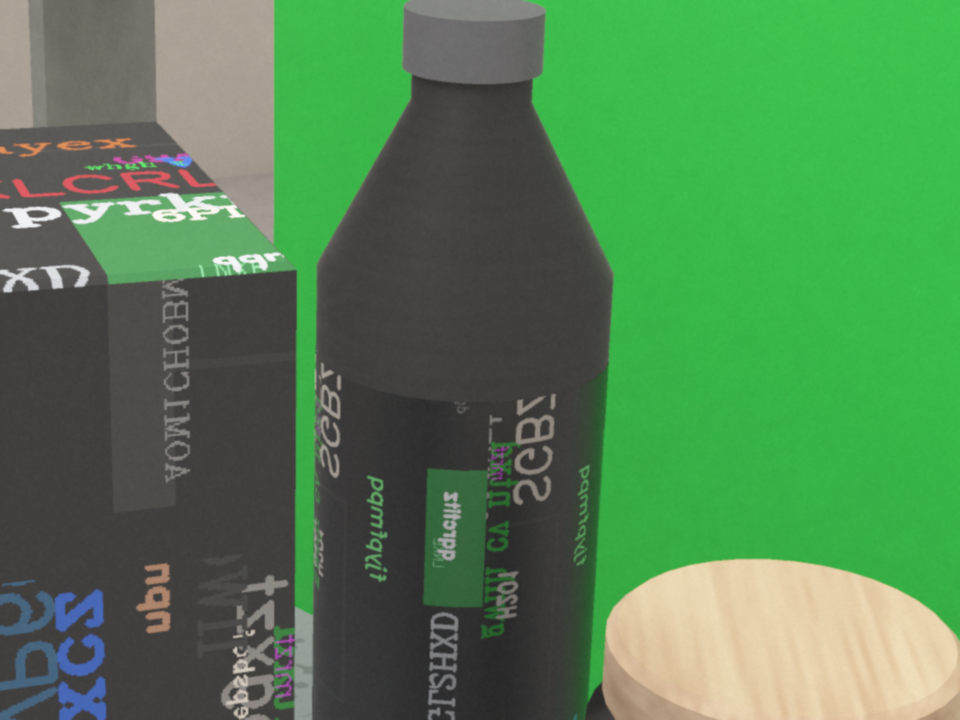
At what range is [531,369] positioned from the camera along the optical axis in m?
0.43

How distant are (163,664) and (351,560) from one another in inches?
8.79

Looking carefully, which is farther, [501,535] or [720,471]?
[720,471]

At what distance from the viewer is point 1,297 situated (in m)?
0.21

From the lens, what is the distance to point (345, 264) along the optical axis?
1.427 ft

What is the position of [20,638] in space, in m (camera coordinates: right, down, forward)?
(-0.049, 0.030, 0.220)

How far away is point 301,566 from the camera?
114.4 cm

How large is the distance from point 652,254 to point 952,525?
0.18m

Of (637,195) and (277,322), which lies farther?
(637,195)

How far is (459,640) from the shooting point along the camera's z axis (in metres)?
0.45

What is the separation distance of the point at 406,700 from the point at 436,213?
110 mm

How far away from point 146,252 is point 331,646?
0.26m

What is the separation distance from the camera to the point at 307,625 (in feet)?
1.89

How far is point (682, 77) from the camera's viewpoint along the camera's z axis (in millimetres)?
885

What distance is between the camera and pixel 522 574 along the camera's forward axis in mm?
445

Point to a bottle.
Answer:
[460, 399]

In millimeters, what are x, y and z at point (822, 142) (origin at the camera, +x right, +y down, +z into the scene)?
(141, -89, 844)

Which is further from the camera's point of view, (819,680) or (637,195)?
(637,195)
